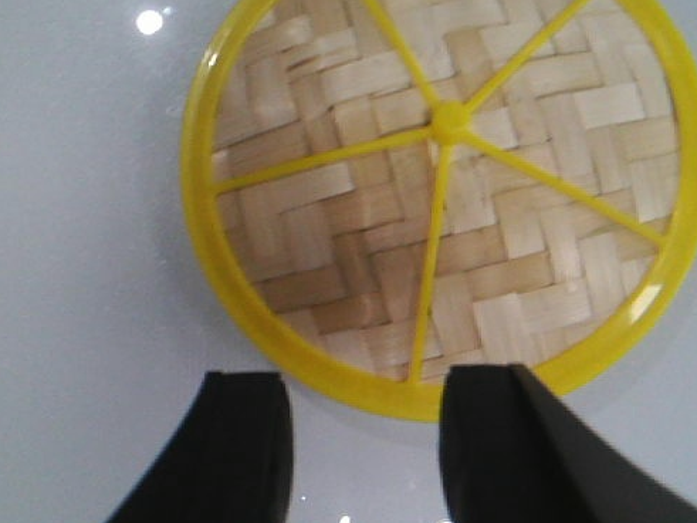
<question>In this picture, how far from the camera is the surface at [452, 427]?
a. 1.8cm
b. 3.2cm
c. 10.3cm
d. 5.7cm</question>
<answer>c</answer>
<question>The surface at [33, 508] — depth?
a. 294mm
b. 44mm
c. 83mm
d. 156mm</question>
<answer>a</answer>
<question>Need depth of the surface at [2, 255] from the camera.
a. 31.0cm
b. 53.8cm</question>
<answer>a</answer>
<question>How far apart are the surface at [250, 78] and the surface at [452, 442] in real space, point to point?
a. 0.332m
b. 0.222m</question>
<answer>b</answer>
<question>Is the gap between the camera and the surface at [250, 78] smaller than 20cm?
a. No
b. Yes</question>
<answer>a</answer>
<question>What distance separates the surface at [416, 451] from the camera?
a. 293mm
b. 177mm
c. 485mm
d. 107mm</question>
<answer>a</answer>
